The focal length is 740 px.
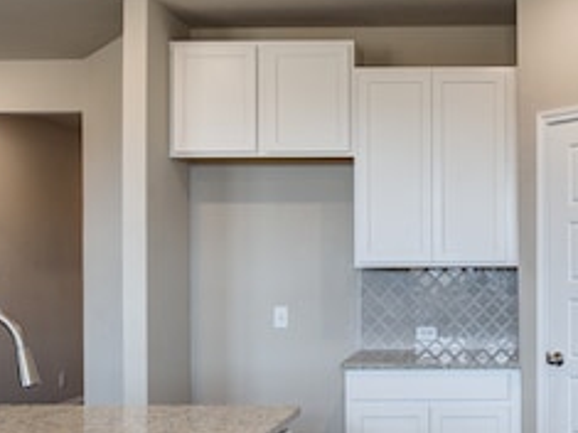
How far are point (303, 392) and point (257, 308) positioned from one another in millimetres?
543

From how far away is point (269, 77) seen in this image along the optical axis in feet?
13.2

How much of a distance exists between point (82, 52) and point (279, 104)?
1705mm

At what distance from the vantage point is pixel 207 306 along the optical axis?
14.6 feet

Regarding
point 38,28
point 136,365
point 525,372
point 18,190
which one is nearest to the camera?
point 525,372

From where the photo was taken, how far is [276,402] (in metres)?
4.32

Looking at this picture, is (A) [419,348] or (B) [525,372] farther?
(A) [419,348]

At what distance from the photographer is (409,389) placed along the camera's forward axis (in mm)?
3556

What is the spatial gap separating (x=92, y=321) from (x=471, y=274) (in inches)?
90.3

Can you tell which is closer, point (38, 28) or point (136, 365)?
point (136, 365)

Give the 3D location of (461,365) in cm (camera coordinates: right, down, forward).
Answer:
(83, 72, 350)

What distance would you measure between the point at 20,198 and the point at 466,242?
4620 mm

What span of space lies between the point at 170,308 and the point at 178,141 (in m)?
0.87

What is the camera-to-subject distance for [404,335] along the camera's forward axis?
4072 mm

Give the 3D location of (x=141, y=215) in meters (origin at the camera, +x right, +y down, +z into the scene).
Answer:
(-0.66, 0.00, 3.91)

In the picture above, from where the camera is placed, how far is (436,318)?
4.02 meters

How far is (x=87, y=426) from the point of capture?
247cm

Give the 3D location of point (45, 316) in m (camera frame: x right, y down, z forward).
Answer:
(-2.04, 0.90, 7.30)

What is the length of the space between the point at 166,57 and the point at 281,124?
26.9 inches

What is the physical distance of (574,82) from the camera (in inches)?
124

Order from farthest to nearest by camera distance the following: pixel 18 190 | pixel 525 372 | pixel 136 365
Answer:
pixel 18 190 → pixel 136 365 → pixel 525 372

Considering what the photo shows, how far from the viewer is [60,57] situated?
208 inches
